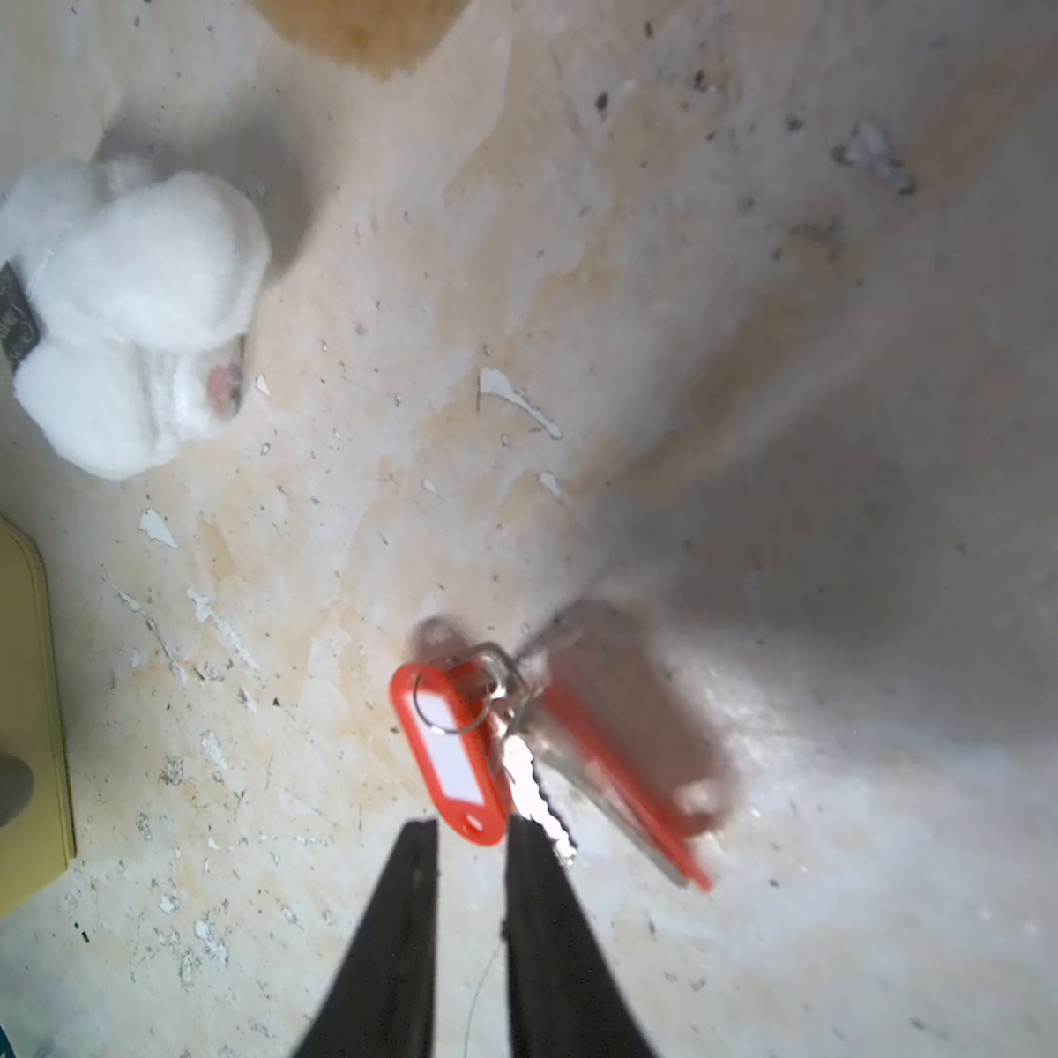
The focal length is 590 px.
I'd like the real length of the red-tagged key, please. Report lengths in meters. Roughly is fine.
~0.05 m.
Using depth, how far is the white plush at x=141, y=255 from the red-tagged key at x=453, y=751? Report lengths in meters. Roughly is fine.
~0.12 m.
